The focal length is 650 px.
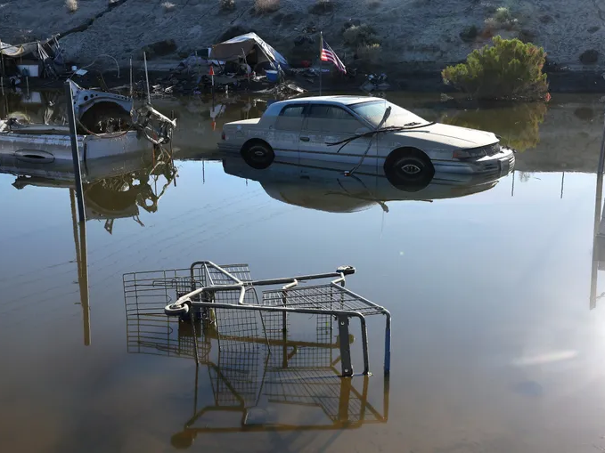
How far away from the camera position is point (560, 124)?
65.7ft

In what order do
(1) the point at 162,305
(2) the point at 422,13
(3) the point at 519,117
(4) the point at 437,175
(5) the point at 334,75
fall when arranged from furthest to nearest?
(2) the point at 422,13 > (5) the point at 334,75 > (3) the point at 519,117 > (4) the point at 437,175 > (1) the point at 162,305

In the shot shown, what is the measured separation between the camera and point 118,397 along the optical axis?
4.92 metres

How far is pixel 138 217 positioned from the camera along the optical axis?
10042 mm

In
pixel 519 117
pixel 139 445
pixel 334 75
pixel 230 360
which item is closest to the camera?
pixel 139 445

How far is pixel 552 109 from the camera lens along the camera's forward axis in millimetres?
24458

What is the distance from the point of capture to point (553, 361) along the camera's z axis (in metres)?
5.33

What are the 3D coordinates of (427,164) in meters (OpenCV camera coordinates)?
(2.26, -1.13, 11.73)

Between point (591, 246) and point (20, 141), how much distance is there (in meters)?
11.7

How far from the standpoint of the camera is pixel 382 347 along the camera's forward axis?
5.64m

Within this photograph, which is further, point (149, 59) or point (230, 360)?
point (149, 59)

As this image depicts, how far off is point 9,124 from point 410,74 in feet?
87.1

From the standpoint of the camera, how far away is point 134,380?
5.17 m

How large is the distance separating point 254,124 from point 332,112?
198cm

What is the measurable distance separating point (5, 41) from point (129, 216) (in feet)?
171

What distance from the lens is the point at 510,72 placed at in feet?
89.0

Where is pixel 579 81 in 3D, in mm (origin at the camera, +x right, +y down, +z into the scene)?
(14337, -7515, 33562)

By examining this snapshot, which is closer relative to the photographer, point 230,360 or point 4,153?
point 230,360

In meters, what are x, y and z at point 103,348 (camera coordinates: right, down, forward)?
(-1.75, 1.08, 5.71)

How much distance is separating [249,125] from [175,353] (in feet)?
28.9

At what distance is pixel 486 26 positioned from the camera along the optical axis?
4106 cm

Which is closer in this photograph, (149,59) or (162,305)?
(162,305)

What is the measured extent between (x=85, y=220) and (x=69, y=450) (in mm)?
5989
